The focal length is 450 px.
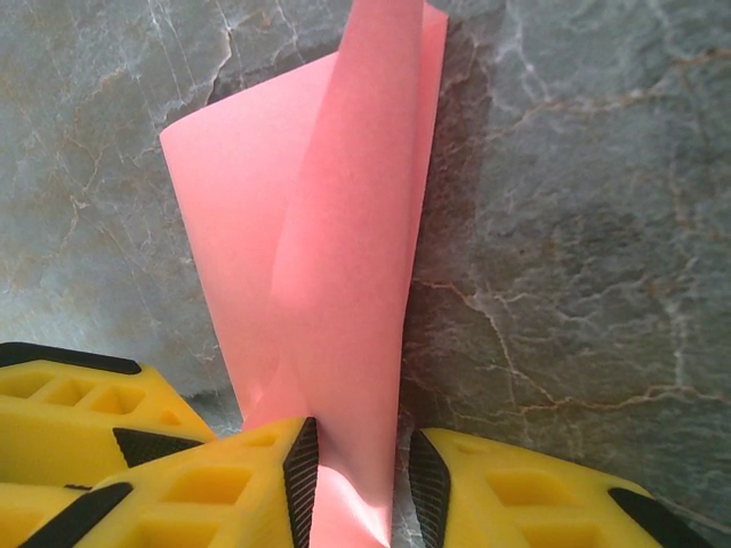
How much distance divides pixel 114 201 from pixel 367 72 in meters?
0.105

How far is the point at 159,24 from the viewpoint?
0.325 ft

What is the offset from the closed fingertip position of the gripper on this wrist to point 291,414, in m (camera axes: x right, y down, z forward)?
(-0.019, 0.000, 0.014)

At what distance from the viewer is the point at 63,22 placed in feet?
0.405

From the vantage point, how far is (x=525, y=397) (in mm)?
73

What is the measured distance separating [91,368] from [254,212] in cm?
6.3

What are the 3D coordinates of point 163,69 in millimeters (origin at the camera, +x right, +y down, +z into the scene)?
(-48, -47, 103)

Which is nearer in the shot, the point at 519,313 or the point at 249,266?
the point at 519,313

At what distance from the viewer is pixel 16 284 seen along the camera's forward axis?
0.774 ft

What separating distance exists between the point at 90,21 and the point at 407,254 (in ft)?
0.352

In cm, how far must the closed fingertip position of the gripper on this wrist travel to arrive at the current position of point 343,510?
2.4

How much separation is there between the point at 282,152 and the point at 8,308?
0.268 meters

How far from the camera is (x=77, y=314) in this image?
0.193 meters

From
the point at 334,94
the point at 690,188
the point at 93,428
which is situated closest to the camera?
the point at 690,188

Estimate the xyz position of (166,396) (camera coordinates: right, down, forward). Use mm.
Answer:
(-50, 31, 110)

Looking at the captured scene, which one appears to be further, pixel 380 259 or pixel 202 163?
pixel 202 163

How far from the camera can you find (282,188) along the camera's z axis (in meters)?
0.089

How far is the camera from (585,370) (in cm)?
6.6

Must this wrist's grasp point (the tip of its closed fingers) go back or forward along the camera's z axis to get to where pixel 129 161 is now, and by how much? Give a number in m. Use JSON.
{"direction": "forward", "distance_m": 0.032}

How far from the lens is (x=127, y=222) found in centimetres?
13.8

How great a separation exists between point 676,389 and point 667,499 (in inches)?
0.72

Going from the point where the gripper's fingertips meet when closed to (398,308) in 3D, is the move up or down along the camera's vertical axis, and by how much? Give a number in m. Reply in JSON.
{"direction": "up", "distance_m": 0.028}

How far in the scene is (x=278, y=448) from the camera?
76 mm

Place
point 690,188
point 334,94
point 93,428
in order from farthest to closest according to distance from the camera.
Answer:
point 93,428 > point 334,94 > point 690,188

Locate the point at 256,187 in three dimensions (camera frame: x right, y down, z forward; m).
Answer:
(-0.024, -0.017, 0.094)
